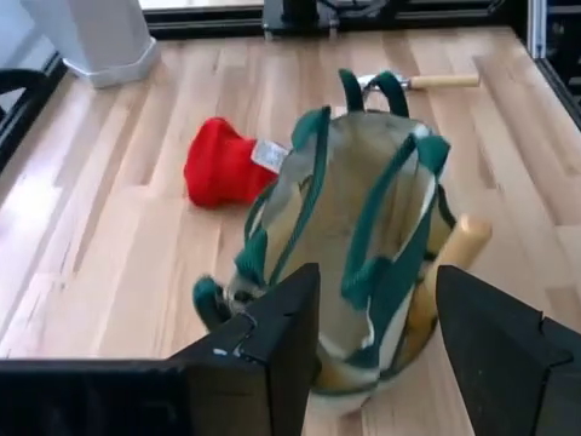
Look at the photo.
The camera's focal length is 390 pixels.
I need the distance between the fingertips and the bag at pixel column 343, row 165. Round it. 20 centimetres
